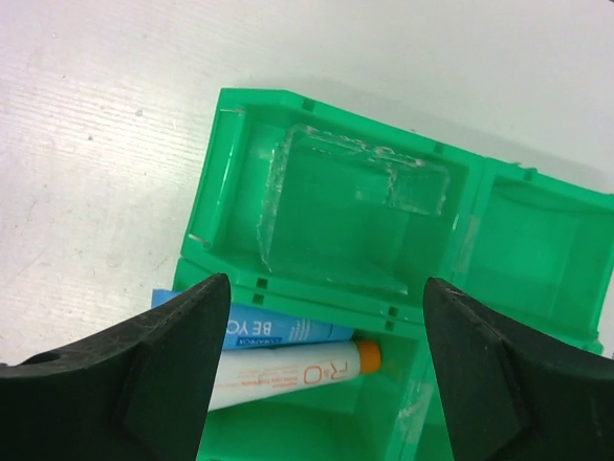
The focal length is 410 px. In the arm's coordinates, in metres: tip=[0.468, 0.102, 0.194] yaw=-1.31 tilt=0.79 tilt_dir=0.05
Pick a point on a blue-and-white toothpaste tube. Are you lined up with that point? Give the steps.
Blue-and-white toothpaste tube: at (255, 327)
Where the gripper would land, going straight down: (279, 233)
Error right in the picture ≈ -0.021 m
Error up in the picture ≈ -0.060 m
Picture right, in the arm's axes = (cos(yaw), sin(yaw)) = (cos(-1.31), sin(-1.31)) = (0.258, -0.966)
Picture up, in the arm's axes = (-sin(yaw), cos(yaw)) = (0.966, 0.258)
Move = error right × picture right + error up × picture up = -0.021 × (0.258, -0.966) + (-0.060) × (0.966, 0.258) = (-0.063, 0.005) m
New position = tip + move = (0.468, 0.102) + (-0.063, 0.005) = (0.405, 0.107) m
Length of the move = √((-0.063)² + 0.005²) = 0.063 m
Lined up (within 0.02 m)? 0.063 ≥ 0.02, so no
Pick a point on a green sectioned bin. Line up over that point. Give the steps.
Green sectioned bin: at (329, 210)
Where the gripper would land, going straight down: (279, 233)
Error right in the picture ≈ 0.040 m
Error up in the picture ≈ 0.018 m
Picture right, in the arm's axes = (cos(yaw), sin(yaw)) = (cos(-1.31), sin(-1.31)) = (0.258, -0.966)
Picture up, in the arm's axes = (-sin(yaw), cos(yaw)) = (0.966, 0.258)
Move = error right × picture right + error up × picture up = 0.040 × (0.258, -0.966) + 0.018 × (0.966, 0.258) = (0.028, -0.034) m
New position = tip + move = (0.468, 0.102) + (0.028, -0.034) = (0.496, 0.068) m
Length of the move = √(0.028² + (-0.034)²) = 0.044 m
Lined up to begin with (within 0.02 m)? 0.044 ≥ 0.02, so no
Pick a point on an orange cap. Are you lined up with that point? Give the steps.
Orange cap: at (369, 351)
Where the gripper would land, going straight down: (279, 233)
Error right in the picture ≈ 0.068 m
Error up in the picture ≈ -0.093 m
Picture right, in the arm's axes = (cos(yaw), sin(yaw)) = (cos(-1.31), sin(-1.31)) = (0.258, -0.966)
Picture up, in the arm's axes = (-sin(yaw), cos(yaw)) = (0.966, 0.258)
Move = error right × picture right + error up × picture up = 0.068 × (0.258, -0.966) + (-0.093) × (0.966, 0.258) = (-0.072, -0.090) m
New position = tip + move = (0.468, 0.102) + (-0.072, -0.090) = (0.396, 0.012) m
Length of the move = √((-0.072)² + (-0.090)²) = 0.115 m
Lined up (within 0.02 m)? 0.115 ≥ 0.02, so no
